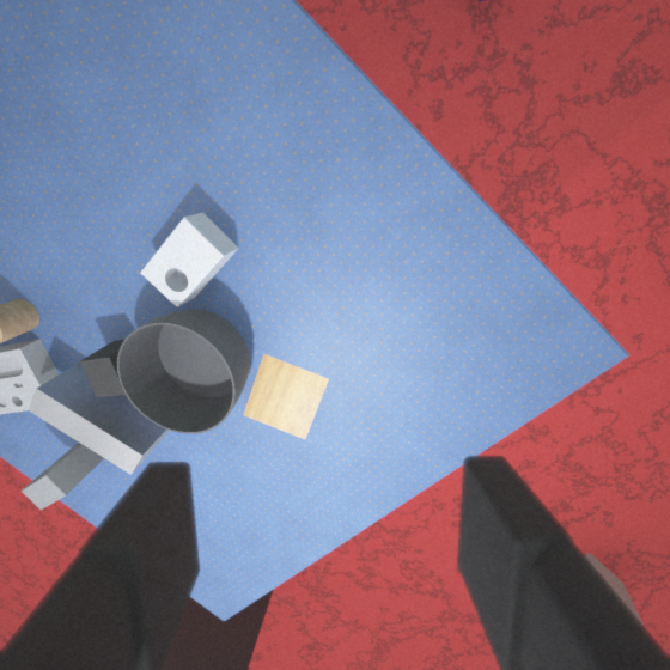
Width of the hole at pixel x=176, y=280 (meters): 0.022
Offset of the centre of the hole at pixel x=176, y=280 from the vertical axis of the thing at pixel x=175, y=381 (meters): 0.090
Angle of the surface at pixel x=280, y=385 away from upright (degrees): 82
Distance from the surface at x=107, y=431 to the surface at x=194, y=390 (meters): 0.091
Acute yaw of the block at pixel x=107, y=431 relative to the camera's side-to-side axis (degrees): 34
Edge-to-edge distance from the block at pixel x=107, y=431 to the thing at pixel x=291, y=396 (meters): 0.092
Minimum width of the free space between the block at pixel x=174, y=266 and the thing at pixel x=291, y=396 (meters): 0.087
